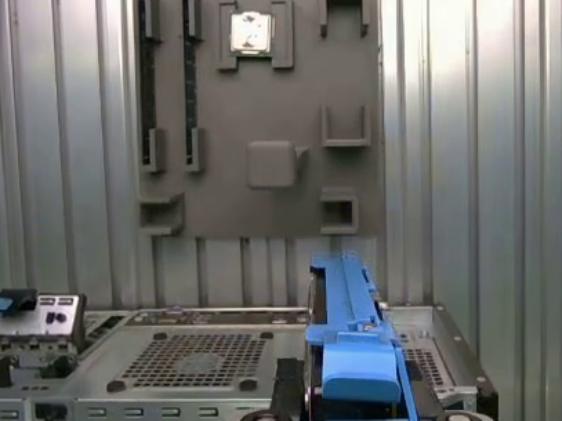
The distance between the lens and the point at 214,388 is 0.337 metres.
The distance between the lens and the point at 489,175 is 0.456 metres.
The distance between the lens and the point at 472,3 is 0.438 metres.
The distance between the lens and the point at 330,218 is 0.447 metres.
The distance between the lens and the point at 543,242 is 0.458 metres.
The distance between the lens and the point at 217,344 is 0.407 metres.
